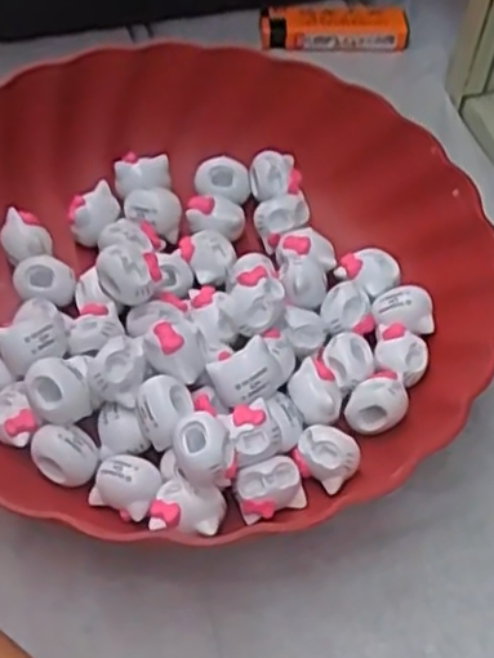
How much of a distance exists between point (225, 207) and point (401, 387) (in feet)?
0.401

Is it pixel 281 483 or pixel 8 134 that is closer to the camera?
pixel 281 483

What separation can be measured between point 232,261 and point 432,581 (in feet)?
0.534

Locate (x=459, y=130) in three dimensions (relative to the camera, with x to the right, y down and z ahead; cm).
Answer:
(11.0, -9.8, 46.9)

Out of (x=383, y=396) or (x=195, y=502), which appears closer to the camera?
(x=195, y=502)

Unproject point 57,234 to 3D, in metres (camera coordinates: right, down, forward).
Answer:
(-0.087, -0.040, 0.410)

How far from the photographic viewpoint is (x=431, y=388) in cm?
34.9

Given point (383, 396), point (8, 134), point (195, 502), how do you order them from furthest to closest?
1. point (8, 134)
2. point (383, 396)
3. point (195, 502)

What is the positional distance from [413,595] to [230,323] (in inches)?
5.21

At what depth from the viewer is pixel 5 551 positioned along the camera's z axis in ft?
1.020

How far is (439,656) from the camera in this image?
11.41 inches

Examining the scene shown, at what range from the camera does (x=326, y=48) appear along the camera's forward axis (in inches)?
20.22

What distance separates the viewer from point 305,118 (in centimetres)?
42.9

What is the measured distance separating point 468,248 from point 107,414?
0.541 ft

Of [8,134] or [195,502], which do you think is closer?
[195,502]

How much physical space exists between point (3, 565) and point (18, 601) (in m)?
0.016

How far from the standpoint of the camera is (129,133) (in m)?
0.431

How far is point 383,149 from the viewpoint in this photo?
1.368ft

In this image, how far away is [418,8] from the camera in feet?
1.792

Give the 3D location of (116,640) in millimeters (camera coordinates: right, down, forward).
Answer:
(-47, 111, 288)

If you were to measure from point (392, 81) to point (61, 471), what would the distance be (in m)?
0.297

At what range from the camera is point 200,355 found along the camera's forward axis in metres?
0.333

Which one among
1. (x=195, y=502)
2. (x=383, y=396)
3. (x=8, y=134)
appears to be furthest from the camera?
(x=8, y=134)
